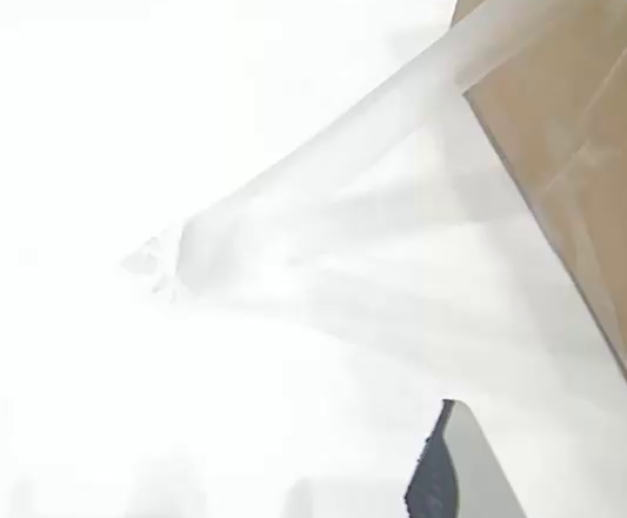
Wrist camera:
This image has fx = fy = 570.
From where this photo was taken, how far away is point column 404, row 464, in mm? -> Approximately 228 millimeters.
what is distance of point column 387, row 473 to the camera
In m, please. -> It's about 0.225 meters away.
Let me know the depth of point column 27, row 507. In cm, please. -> Point column 27, row 507 sits about 19.8 centimeters away.
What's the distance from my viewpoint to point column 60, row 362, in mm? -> Maybe 240 millimeters.
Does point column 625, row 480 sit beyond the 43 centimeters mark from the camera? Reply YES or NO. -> NO
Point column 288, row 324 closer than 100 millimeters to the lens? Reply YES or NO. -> NO
